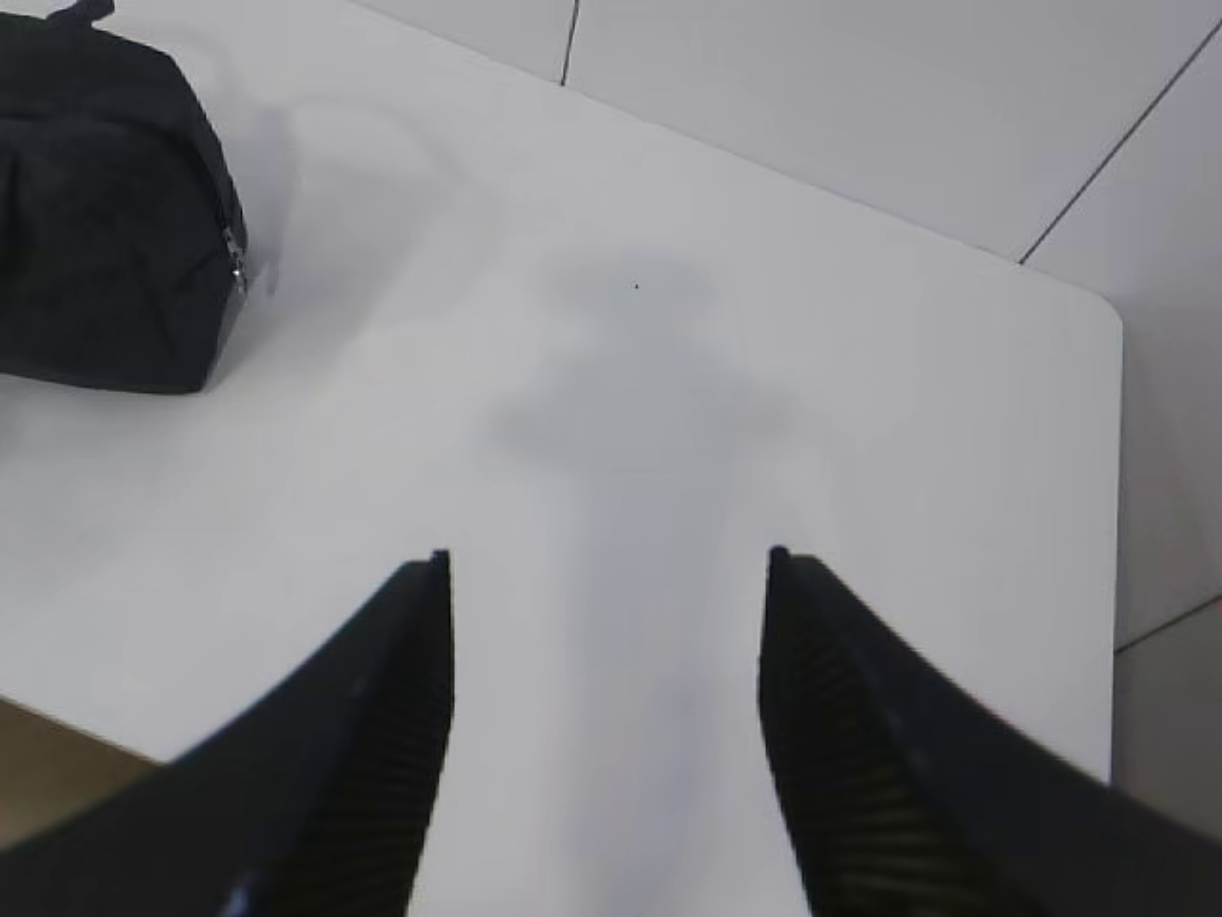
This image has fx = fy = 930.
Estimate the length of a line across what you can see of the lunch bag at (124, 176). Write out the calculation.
True size ~ 19.7 cm
Opposite edges: (124, 39), (124, 390)
Apparent size = 390 - 39 = 351 px
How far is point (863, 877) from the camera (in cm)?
8.4
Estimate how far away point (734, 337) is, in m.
0.686
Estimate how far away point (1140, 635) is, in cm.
83.1
